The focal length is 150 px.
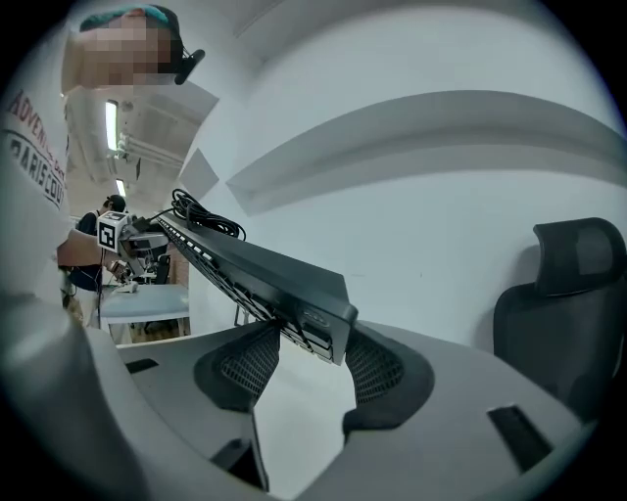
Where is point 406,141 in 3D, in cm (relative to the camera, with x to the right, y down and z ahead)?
(30.3, -35.1, 38.0)

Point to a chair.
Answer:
[568, 295]

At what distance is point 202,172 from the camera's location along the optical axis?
0.63 metres

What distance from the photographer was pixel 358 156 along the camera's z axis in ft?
1.54

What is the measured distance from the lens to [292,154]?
50.2 cm

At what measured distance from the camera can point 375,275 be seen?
403mm

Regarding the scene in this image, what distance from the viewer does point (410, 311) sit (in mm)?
338

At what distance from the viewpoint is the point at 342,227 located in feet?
1.57

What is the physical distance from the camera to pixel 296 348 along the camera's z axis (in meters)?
0.45

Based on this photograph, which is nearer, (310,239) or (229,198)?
(310,239)

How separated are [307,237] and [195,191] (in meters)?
0.82

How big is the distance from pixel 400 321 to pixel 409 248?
0.669 ft

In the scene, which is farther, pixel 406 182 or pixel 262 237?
pixel 262 237

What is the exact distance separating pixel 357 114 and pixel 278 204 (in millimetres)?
465

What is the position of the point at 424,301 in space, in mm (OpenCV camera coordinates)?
(290, 144, 323)

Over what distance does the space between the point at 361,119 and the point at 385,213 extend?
0.953 ft

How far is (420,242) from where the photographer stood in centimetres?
34.9

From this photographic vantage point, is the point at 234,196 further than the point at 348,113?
Yes
